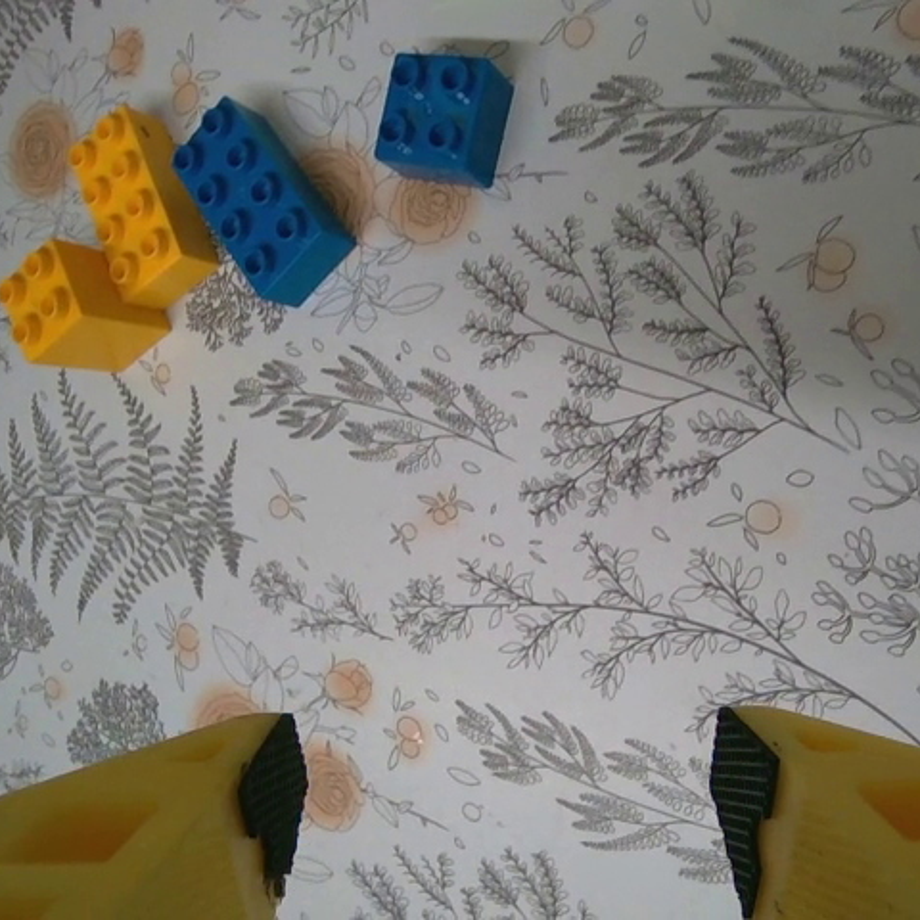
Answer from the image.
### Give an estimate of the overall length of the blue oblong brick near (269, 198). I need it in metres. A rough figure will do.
0.06 m or so.

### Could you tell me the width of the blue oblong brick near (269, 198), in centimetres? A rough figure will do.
Close to 4 cm.

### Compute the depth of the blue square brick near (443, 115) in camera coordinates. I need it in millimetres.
About 213 mm from the camera.

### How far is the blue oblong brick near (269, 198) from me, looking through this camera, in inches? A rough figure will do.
Its depth is about 9 in.

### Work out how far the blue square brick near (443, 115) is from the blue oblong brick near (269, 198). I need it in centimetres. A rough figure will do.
Straight line: 6 cm.

